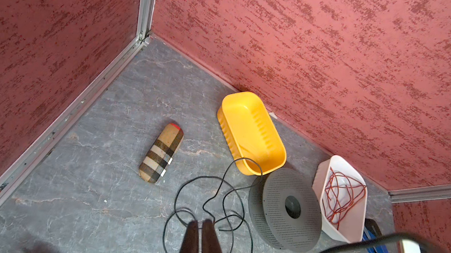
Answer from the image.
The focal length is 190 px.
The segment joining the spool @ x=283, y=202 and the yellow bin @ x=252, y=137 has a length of 0.209 meters.
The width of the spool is 0.202 meters.
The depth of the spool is 0.525 meters.
